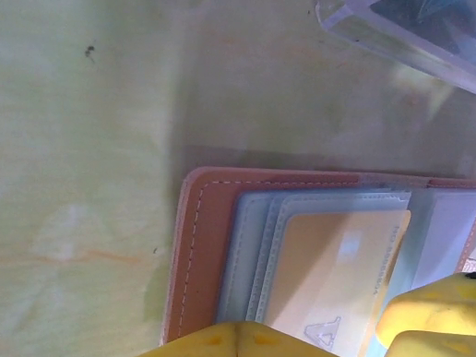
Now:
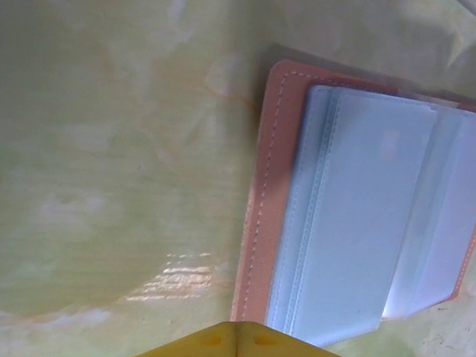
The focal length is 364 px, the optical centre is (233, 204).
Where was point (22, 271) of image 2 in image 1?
out of view
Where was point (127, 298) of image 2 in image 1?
out of view
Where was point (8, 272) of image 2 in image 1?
out of view
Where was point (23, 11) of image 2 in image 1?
out of view
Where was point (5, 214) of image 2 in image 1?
out of view
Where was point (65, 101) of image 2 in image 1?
out of view
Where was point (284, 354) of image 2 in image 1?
on the gripper
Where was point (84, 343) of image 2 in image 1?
out of view
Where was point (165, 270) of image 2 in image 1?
out of view
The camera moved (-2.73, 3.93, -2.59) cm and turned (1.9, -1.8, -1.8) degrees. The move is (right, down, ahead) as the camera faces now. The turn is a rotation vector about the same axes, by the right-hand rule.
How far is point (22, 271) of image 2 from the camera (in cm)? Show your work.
In image 1: out of view, so can't triangulate
Depth by eye ≈ 8.5 cm
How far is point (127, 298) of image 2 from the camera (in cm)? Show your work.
In image 1: out of view, so can't triangulate
Depth by eye ≈ 10.2 cm
